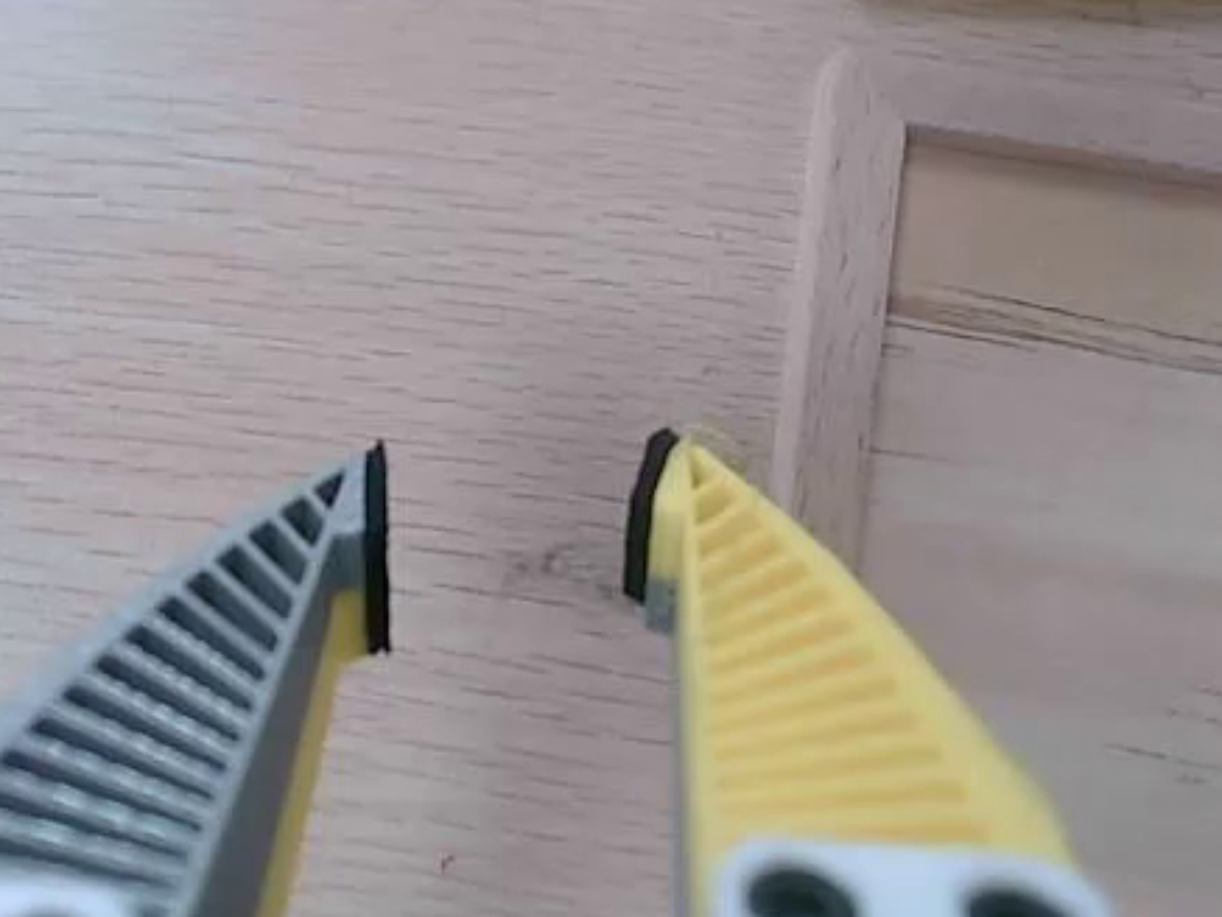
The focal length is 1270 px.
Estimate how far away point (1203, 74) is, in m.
0.181
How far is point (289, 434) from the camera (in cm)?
16.8
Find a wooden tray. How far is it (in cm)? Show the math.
Location: (843, 289)
Edge pixels: (1072, 90), (1072, 828)
Span in the image = 828 - 90 = 738 px
Real span ≈ 9.9 cm
Depth = focal length × real span / span in the image = 1270 × 9.9 / 738 = 17.0 cm
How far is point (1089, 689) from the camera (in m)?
0.169
